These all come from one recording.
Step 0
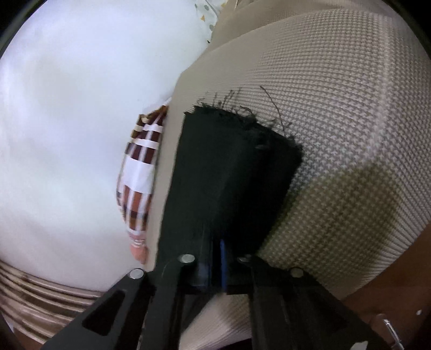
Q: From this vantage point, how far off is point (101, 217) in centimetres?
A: ~73.7 cm
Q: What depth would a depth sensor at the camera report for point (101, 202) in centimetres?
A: ~69.9 cm
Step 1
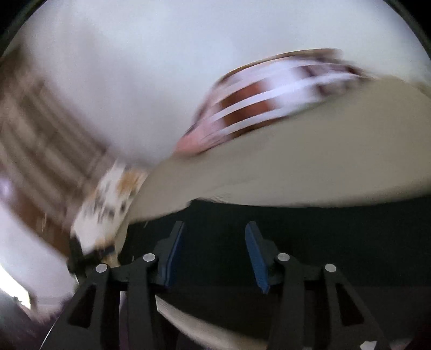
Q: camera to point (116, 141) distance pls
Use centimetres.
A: ~109.2 cm
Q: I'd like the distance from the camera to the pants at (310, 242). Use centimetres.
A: ~17.3 cm
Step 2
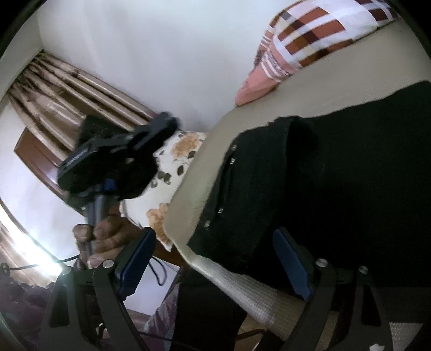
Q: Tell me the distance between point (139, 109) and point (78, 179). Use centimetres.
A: ~119.1 cm
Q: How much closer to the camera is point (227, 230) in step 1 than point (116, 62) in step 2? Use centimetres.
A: 48.4 cm
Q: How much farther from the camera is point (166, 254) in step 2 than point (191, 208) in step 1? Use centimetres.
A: 78.2 cm
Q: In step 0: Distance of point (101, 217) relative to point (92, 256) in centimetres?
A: ~38.9 cm
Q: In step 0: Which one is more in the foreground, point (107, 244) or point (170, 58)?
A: point (170, 58)
